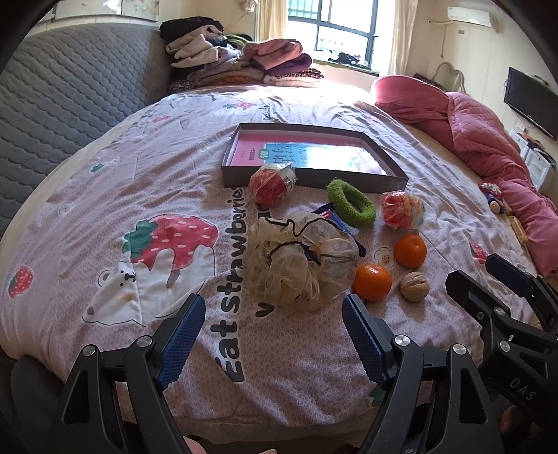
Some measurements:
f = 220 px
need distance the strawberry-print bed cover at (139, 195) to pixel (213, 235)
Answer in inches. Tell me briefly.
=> Close to 6.6 inches.
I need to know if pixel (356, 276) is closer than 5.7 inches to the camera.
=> no
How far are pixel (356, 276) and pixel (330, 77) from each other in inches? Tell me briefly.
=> Somewhere around 121.0 inches.
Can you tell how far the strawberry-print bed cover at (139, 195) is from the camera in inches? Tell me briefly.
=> The camera is 11.1 inches from the strawberry-print bed cover at (139, 195).
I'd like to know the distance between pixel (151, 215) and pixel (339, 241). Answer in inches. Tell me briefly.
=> ~8.9 inches
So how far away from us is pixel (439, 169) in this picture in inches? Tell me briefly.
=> Estimated at 16.4 inches.
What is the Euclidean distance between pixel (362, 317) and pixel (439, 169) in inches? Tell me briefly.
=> Around 21.7 inches.
